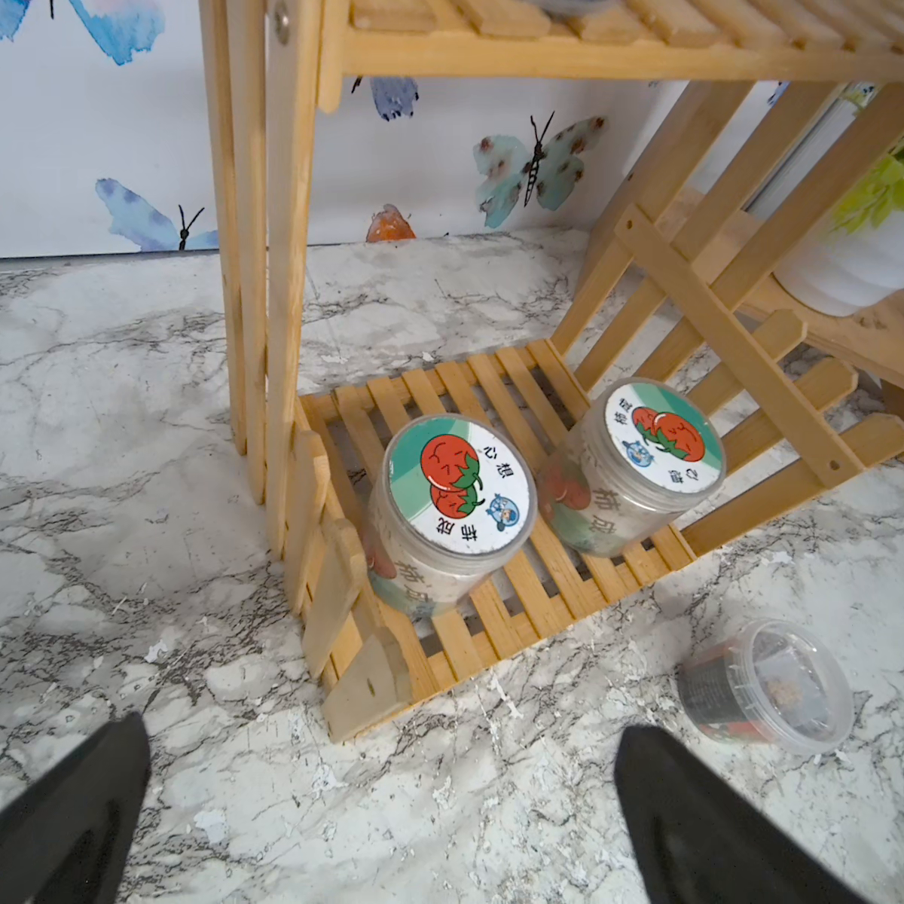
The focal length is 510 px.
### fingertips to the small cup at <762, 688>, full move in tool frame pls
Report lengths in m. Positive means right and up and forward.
(+0.222, -0.155, +0.144)

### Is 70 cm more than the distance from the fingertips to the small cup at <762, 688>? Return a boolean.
true

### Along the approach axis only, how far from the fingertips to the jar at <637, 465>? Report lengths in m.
0.192

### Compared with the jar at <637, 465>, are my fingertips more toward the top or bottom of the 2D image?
bottom

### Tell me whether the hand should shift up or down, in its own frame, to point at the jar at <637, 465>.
down

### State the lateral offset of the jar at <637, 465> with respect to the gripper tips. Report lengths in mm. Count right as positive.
+145

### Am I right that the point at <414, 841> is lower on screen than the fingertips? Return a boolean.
true

